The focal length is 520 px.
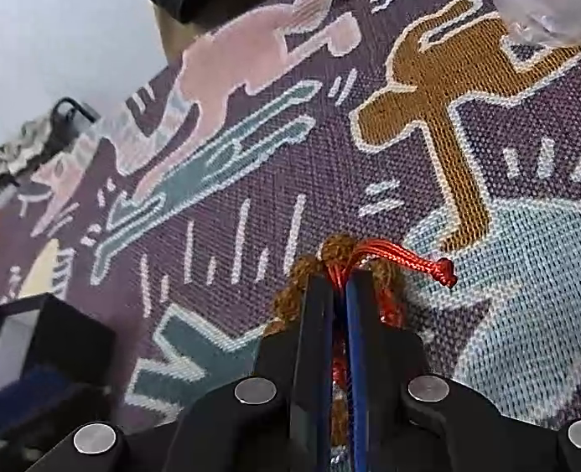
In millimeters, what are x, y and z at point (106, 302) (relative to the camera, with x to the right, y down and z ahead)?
(-142, 54, 381)

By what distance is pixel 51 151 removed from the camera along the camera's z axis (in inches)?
73.55

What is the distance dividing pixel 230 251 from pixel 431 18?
0.686 feet

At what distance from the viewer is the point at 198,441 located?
0.072 meters

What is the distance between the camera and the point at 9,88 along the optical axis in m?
1.854

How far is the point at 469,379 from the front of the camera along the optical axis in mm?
191

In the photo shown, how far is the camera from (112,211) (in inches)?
17.90

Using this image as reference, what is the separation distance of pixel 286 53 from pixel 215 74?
0.075 metres

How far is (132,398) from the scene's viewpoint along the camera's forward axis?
30.3cm

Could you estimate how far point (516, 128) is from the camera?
0.780ft

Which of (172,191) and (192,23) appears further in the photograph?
(192,23)

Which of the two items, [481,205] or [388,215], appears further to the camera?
[388,215]

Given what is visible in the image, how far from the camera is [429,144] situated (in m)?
0.269

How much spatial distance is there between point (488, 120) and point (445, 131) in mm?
25

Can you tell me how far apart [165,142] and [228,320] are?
0.766 feet

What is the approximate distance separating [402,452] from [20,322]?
1.258 ft

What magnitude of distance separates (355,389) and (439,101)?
0.232 meters

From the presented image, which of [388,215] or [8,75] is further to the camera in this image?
[8,75]

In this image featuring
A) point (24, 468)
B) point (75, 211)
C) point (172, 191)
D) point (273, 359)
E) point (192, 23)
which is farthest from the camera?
point (192, 23)

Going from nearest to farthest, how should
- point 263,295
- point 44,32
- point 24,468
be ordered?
point 24,468, point 263,295, point 44,32

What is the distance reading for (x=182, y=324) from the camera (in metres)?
0.312

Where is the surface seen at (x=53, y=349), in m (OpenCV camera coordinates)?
(-0.152, 0.077, 0.303)

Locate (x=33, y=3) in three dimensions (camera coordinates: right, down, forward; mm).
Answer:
(-967, -808, 1592)
